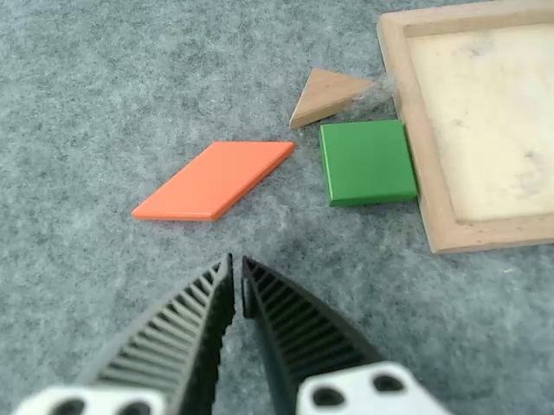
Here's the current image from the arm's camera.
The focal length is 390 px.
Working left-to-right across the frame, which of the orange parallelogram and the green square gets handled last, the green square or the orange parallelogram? the green square
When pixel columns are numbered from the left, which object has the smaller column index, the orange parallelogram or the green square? the orange parallelogram
